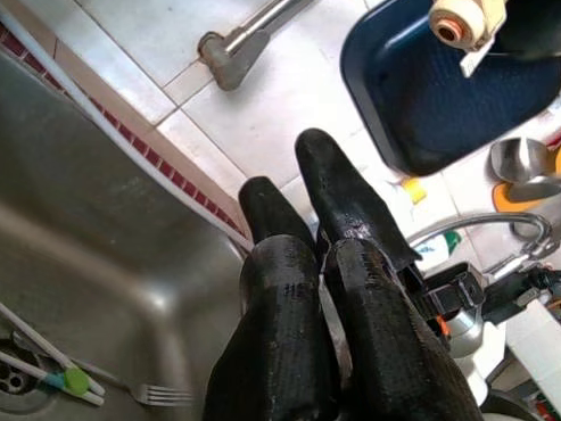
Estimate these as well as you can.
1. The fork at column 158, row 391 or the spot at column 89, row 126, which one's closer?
The spot at column 89, row 126.
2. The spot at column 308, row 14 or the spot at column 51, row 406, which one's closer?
The spot at column 51, row 406.
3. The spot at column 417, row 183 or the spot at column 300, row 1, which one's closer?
The spot at column 300, row 1.
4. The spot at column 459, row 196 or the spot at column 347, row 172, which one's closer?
The spot at column 347, row 172.
